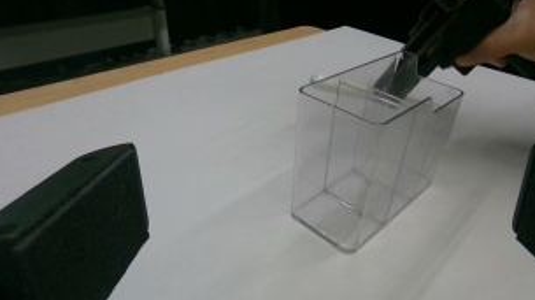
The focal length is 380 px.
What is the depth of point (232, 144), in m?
0.37
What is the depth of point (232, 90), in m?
0.47
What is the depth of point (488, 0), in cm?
28.3
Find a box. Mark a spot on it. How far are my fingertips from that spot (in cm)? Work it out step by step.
Where the fingertips would meet: pixel (335, 180), depth ≈ 11.2 cm
Box: pixel (372, 134), depth ≈ 21.2 cm
Forward = object depth − fingertip depth = 21.2 − 11.2 = 10.0 cm
Right of the fingertips ≈ 3.0 cm
Down from the fingertips ≈ -2.4 cm
Straight-line distance = √(forward² + right² + down²) = √(10.0² + 3.0² + (-2.4)²) = 10.7 cm
